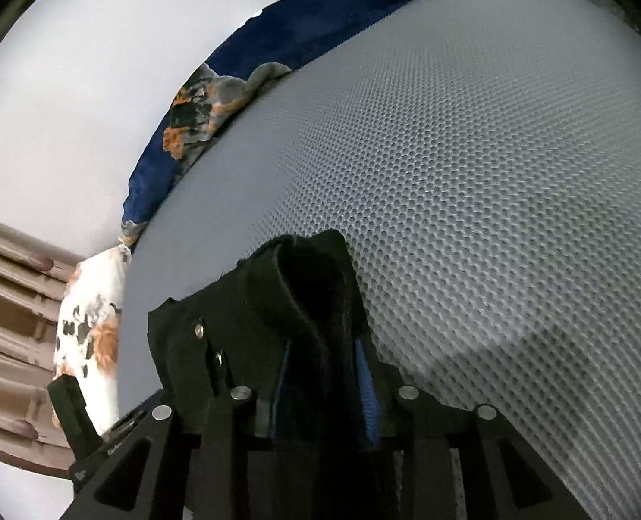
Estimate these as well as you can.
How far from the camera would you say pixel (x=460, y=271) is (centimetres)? I'd estimate 11.9 cm.
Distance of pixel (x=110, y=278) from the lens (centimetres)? Maybe 60.4 cm.
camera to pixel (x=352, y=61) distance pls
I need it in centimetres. 25.9 cm, roughly.
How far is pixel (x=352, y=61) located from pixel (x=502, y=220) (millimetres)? 273 mm or so.
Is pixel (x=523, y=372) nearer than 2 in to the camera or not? no
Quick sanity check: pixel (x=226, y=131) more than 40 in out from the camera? no
